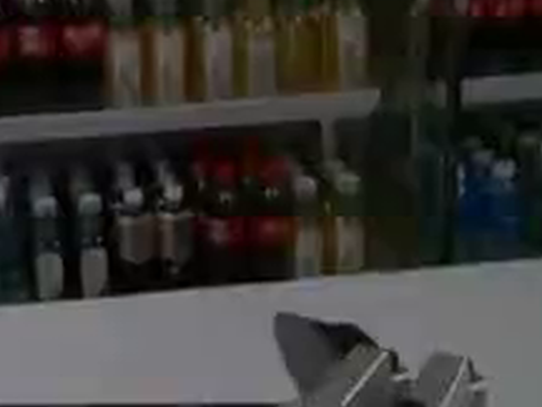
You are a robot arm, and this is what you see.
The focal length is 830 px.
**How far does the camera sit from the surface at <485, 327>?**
The camera is separated from the surface at <485, 327> by 56.8 cm.

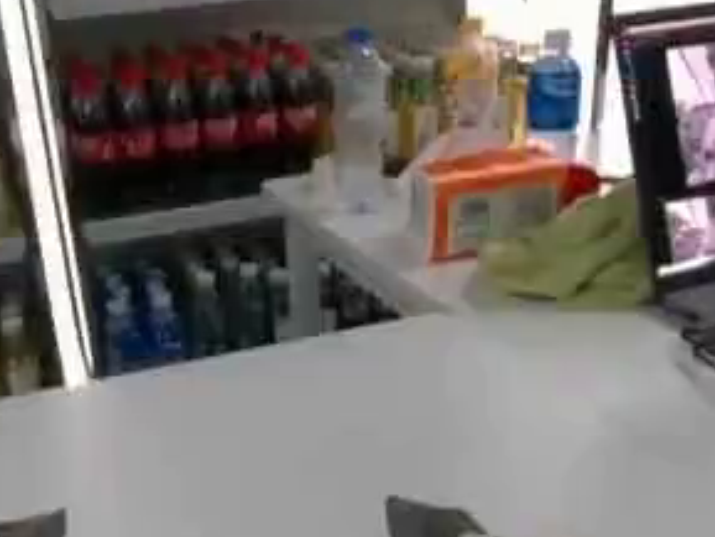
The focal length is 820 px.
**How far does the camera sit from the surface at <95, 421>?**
The camera is separated from the surface at <95, 421> by 57.2 cm.

